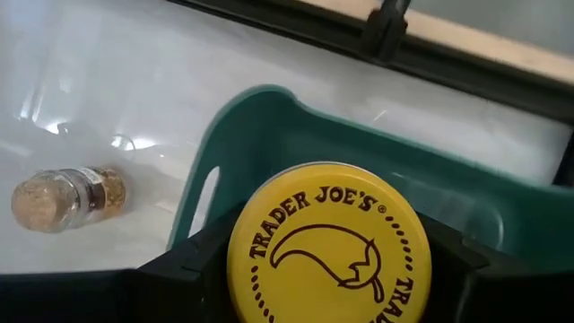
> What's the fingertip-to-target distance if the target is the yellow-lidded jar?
4.2 cm in a straight line.
